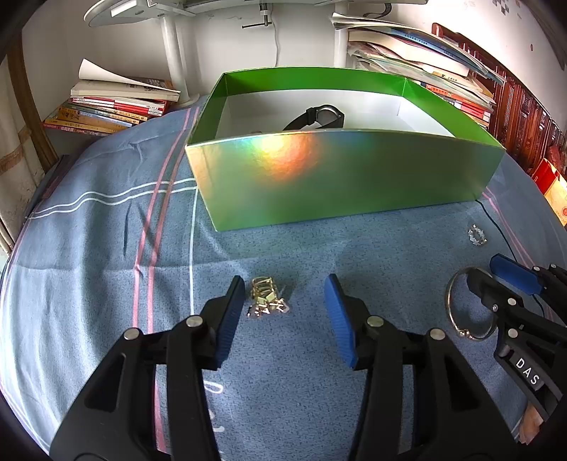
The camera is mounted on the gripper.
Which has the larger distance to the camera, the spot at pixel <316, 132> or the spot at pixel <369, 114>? The spot at pixel <369, 114>.
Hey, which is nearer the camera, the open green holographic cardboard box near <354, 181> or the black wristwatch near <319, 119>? The open green holographic cardboard box.
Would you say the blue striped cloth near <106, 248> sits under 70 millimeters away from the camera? No.
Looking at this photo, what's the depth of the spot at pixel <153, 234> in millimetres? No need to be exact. Approx. 155 millimeters.
